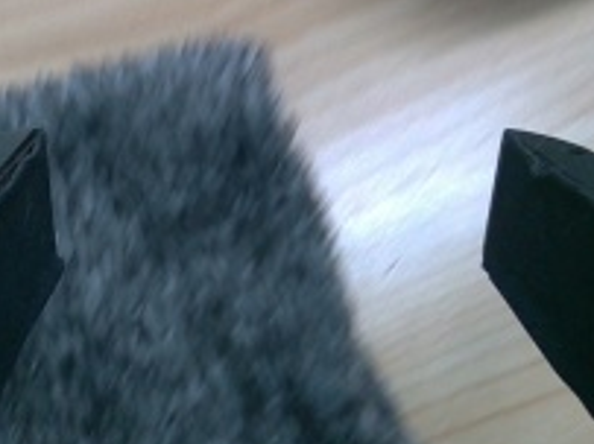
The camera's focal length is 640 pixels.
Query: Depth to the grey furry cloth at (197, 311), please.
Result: 12.7 centimetres
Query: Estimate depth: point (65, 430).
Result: 11.4 centimetres
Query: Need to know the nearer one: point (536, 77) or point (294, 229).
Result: point (294, 229)
